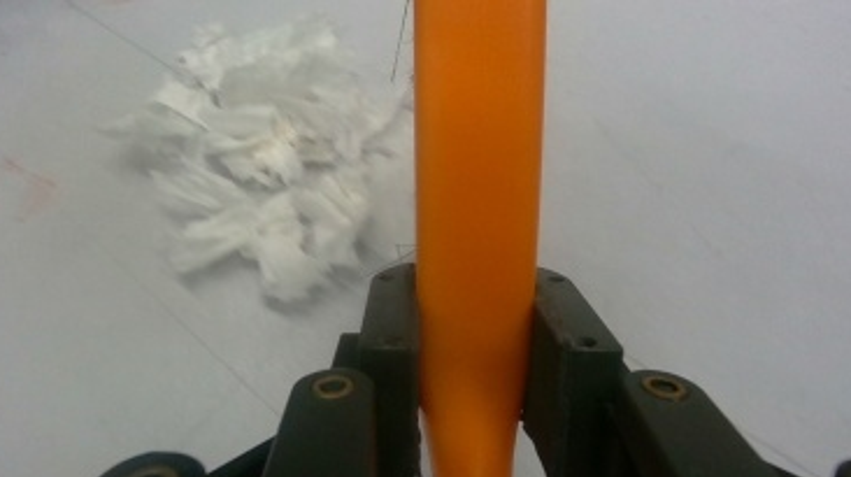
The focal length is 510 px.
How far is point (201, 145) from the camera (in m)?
0.241
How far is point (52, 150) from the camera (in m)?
0.257
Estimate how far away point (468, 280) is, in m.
0.087
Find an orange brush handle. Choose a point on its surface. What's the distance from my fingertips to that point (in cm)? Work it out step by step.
Where the fingertips would meet: pixel (462, 308), depth ≈ 11.2 cm
Orange brush handle: pixel (480, 36), depth ≈ 7.9 cm
Forward = object depth − fingertip depth = 7.9 − 11.2 = -3.3 cm
Right of the fingertips ≈ 0.0 cm
Down from the fingertips ≈ -4.4 cm
Straight-line distance = √(forward² + right² + down²) = √((-3.3)² + 0.0² + (-4.4)²) = 5.5 cm
